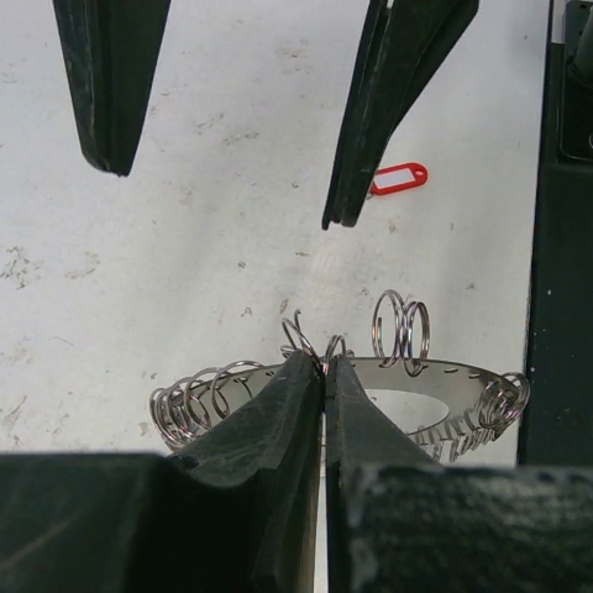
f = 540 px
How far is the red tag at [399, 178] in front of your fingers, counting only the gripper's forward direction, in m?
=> 0.245 meters
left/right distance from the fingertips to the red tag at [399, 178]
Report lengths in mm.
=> 47 millimeters to the right
